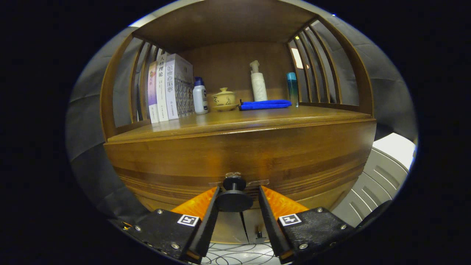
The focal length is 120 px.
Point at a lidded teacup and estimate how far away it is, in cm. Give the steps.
Location: (224, 99)
Edges: (212, 101), (235, 97)
Apparent span = sqrt((235 - 212)^2 + (101 - 97)^2) = 23 px
Physical span ≈ 8.5 cm
Distance from the camera = focal length * physical span / apparent span = 120 * 8.5 / 23 = 44.3 cm
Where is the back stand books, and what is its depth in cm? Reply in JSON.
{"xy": [171, 88], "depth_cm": 28.5}
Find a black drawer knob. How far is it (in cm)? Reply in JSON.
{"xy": [234, 197], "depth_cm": 11.4}
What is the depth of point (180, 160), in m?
0.140
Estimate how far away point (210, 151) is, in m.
0.136
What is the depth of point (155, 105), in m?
0.291
